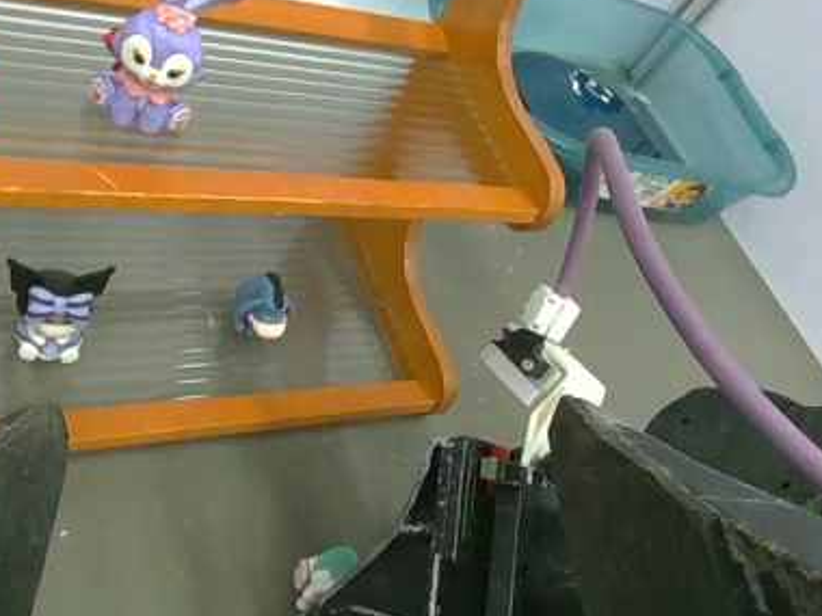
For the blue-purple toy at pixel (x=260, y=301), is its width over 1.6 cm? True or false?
True
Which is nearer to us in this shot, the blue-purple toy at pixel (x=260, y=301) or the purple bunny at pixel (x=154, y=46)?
The purple bunny
